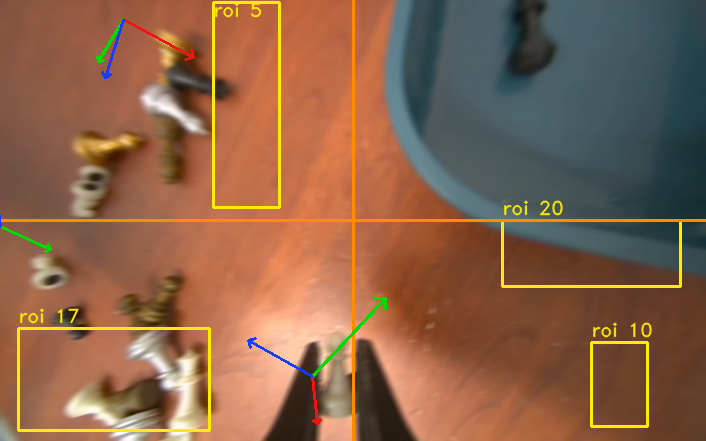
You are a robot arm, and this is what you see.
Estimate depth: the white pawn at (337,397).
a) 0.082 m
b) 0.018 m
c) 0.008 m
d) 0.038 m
a

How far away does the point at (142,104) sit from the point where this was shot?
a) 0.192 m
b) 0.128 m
a

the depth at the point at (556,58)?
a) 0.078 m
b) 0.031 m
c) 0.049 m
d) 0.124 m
d

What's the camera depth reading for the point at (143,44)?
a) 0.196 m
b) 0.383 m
a

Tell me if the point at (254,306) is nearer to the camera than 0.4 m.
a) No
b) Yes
b

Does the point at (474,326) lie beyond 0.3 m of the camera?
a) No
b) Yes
a

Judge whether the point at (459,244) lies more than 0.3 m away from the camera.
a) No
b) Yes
a

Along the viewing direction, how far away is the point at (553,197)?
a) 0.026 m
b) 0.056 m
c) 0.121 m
c

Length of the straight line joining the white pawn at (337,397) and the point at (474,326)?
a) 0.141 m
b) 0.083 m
b

